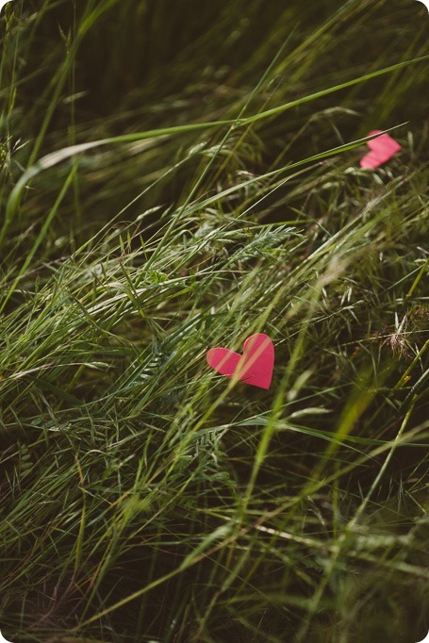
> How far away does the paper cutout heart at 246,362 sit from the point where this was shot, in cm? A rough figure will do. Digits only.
65
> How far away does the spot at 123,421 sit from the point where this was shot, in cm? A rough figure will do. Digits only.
66
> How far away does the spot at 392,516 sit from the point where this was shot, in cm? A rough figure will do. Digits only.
66
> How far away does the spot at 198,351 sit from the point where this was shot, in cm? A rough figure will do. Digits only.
68
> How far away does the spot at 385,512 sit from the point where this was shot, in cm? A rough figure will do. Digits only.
67
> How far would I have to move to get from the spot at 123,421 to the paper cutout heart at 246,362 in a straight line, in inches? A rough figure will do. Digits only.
4
